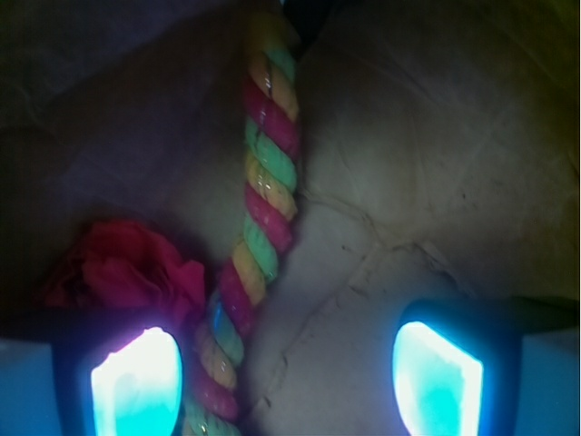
The distance between the lens and the surface at [158, 292] is 8.7 cm.
The estimated depth of the surface at [187, 106] from the camera is 9.6 cm.
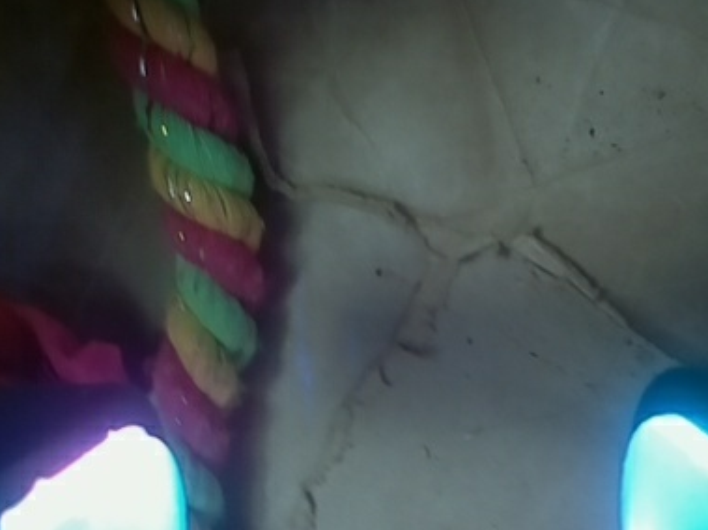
The distance between the lens and the surface at [553, 387] is 11.1 cm.
The estimated depth of the surface at [660, 64] from the camera is 10.5 cm.
